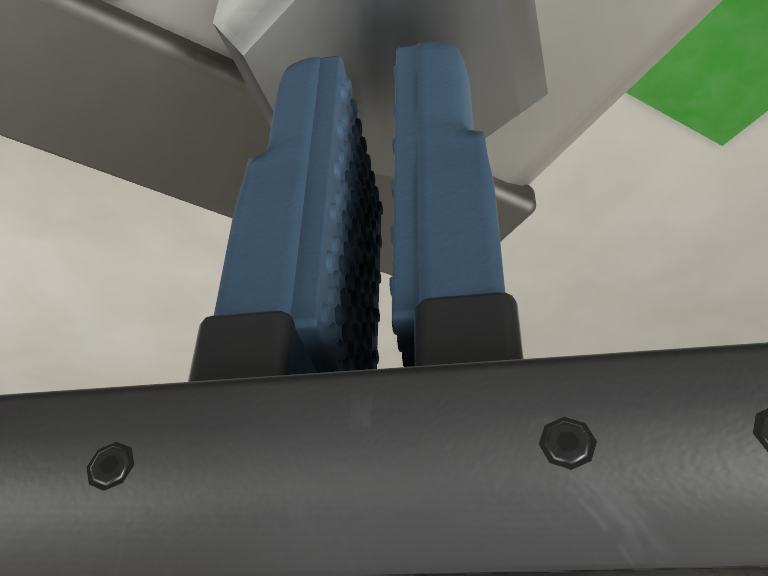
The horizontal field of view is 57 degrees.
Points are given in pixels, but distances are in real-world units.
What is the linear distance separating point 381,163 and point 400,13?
0.122ft

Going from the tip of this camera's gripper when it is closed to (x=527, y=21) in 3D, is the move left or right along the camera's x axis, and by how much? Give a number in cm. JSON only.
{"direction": "right", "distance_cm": 2.6}

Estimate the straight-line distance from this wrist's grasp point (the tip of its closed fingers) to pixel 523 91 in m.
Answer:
0.033

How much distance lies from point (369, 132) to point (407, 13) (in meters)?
0.028

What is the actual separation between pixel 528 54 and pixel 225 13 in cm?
5.9

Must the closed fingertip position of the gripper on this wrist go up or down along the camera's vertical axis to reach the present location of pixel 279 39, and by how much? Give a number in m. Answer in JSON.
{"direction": "up", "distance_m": 0.019}

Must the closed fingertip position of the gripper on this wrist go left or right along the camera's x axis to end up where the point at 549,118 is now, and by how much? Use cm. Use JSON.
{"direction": "right", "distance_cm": 4.1}

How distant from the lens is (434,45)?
4.33 inches

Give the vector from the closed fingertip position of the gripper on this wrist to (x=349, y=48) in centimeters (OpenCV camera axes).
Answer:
(-0.7, -1.7, 0.3)

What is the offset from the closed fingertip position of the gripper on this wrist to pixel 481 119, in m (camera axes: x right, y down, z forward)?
(0.019, -0.007, 0.017)

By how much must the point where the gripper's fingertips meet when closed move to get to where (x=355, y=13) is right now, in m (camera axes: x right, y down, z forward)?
(-0.006, -0.021, -0.002)

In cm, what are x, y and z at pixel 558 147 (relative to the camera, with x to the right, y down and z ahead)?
(4.6, -3.7, 18.9)

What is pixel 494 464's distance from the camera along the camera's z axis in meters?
0.062

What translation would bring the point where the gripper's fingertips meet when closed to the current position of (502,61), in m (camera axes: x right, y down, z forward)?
(0.022, -0.016, 0.006)

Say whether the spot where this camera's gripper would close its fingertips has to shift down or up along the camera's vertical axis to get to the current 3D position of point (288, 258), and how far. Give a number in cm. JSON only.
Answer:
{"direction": "down", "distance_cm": 2.3}

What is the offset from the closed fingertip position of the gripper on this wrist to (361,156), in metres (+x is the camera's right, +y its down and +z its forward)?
(-0.005, 0.005, -0.007)

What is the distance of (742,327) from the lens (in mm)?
1792

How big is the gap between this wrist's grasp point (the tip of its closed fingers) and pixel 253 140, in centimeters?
6.3

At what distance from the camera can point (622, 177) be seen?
137.6 cm

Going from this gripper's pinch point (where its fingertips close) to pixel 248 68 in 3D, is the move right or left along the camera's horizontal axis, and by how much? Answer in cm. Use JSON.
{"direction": "left", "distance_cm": 2.7}
